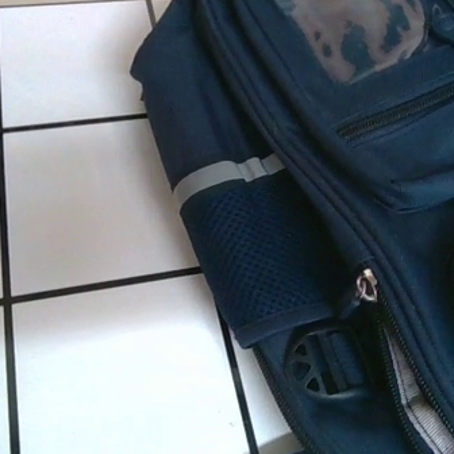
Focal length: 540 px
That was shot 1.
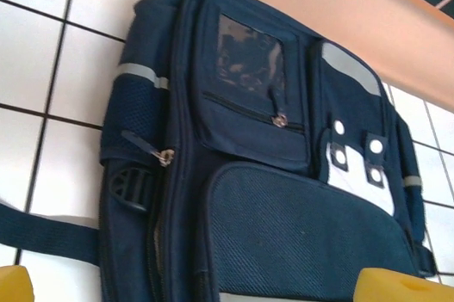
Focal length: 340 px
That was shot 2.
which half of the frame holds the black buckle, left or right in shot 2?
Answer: left
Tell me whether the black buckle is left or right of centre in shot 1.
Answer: right
